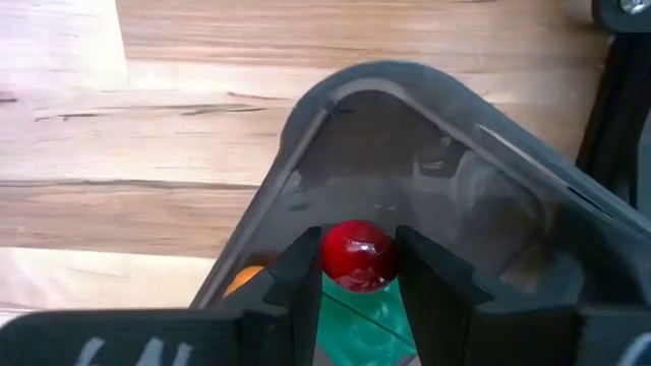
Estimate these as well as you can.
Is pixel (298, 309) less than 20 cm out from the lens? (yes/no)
yes
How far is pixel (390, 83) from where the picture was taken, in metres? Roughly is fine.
0.14 m
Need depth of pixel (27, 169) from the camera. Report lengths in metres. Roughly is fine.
0.17 m
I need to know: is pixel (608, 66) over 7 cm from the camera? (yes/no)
yes
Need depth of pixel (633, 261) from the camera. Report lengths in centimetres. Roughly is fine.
12 cm
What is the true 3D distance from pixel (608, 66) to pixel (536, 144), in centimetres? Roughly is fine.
4 cm
